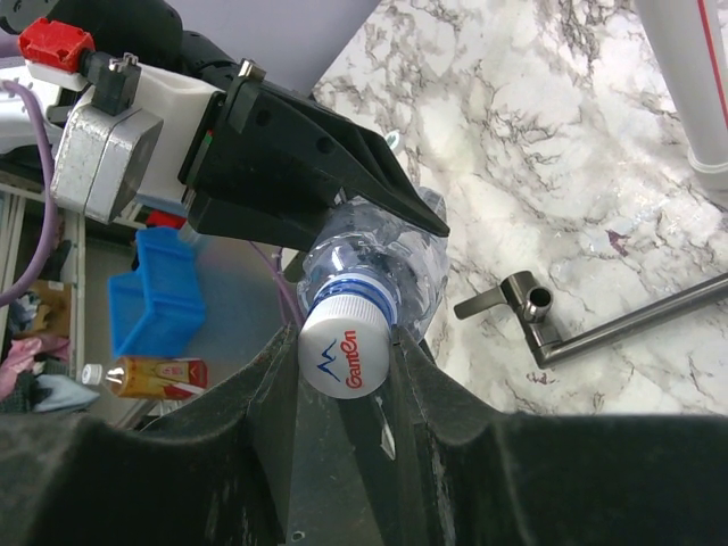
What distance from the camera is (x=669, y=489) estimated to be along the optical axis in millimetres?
30

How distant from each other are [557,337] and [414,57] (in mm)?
418

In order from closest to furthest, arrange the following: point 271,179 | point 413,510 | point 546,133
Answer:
point 413,510 → point 271,179 → point 546,133

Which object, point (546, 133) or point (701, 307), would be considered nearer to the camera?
point (701, 307)

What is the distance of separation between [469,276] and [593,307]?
126 millimetres

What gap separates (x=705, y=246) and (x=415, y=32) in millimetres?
451

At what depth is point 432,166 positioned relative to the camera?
0.530 m

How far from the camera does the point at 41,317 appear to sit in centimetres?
201.1

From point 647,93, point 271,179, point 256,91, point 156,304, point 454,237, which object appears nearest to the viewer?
point 256,91

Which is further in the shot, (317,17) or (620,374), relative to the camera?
(317,17)

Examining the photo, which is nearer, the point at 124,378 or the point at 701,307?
the point at 701,307

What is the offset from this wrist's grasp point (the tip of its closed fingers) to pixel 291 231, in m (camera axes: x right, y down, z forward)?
(-0.034, -0.043, 0.089)

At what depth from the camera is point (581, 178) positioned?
0.404 meters

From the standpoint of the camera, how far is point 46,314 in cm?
204.5

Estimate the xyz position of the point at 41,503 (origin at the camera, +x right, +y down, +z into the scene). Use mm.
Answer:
(-23, 16, 31)

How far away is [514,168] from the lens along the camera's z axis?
454 millimetres

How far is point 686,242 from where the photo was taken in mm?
339

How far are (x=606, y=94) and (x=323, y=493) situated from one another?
0.527m

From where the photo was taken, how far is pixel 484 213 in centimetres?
46.9

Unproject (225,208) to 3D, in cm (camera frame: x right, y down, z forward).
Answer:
(-6.9, -3.3, 21.8)

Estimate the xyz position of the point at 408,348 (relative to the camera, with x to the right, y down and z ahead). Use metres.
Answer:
(0.011, 0.019, 0.117)

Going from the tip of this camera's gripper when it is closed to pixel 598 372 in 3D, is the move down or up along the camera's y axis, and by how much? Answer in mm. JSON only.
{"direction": "down", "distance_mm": 59}

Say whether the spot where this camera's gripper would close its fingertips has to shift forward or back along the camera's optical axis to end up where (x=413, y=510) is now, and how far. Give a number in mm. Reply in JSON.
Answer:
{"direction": "back", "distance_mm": 87}

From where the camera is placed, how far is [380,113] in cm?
61.7

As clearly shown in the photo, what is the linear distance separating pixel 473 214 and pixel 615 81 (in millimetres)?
176

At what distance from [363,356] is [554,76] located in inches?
16.68

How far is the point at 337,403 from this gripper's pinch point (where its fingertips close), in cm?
43.1
